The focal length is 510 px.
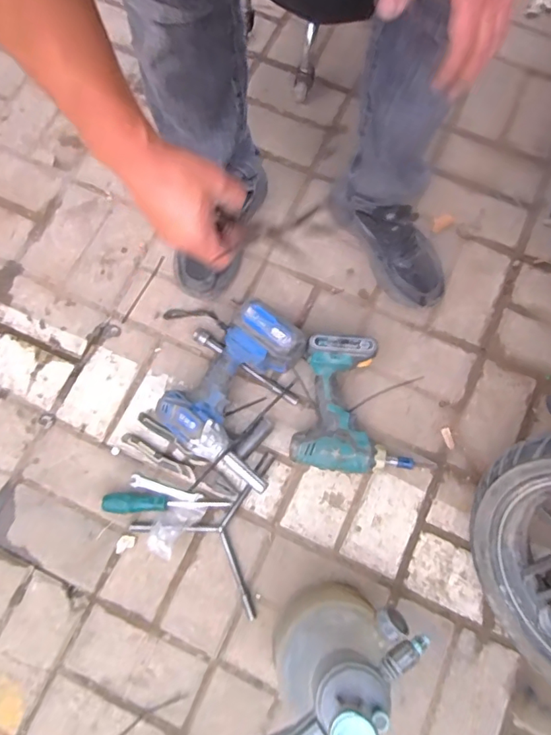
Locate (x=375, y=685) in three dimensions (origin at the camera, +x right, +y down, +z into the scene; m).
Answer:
(0.094, 0.301, 0.484)

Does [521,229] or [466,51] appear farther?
[521,229]

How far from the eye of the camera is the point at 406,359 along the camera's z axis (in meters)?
0.842

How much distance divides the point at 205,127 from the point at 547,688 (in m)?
0.887

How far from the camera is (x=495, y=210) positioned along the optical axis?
0.909 metres

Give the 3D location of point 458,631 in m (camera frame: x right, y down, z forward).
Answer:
(0.264, 0.381, 0.739)

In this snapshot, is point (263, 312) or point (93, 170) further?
point (93, 170)

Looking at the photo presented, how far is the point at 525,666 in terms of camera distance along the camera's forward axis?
717 mm

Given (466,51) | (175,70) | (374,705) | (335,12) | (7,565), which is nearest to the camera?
(466,51)

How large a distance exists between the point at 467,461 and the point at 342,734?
480 mm

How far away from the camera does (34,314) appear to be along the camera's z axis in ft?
2.834

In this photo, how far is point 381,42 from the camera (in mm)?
583

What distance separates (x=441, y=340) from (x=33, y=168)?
0.795 m

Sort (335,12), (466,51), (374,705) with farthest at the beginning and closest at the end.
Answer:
1. (335,12)
2. (374,705)
3. (466,51)

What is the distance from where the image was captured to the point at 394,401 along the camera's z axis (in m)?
0.828

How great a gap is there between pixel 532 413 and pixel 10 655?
2.808 feet

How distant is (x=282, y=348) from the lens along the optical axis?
2.509 ft

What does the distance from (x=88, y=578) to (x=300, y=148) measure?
2.646 ft

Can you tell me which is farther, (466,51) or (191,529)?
(191,529)

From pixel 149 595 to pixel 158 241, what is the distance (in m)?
0.573

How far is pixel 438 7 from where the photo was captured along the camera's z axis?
0.489 metres

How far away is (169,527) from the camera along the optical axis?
739 mm

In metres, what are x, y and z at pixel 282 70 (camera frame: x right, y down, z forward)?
(0.014, -0.570, 0.980)
